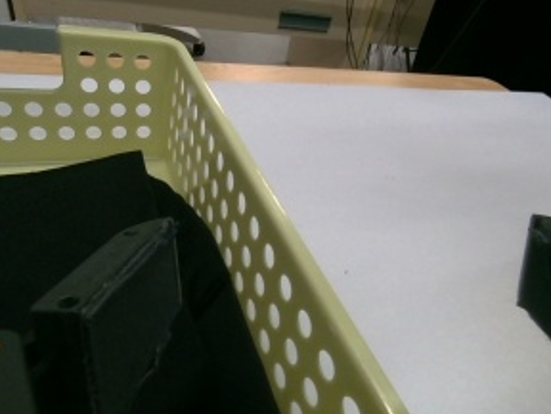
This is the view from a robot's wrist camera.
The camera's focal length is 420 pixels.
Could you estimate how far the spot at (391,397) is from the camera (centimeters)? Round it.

around 10 centimeters

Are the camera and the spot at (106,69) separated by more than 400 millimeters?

nope

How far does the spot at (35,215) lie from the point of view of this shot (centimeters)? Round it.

around 20 centimeters

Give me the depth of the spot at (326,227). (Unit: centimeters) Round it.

around 28 centimeters

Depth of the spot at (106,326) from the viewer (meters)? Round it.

around 0.07 meters

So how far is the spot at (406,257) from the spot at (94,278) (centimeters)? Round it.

around 23 centimeters

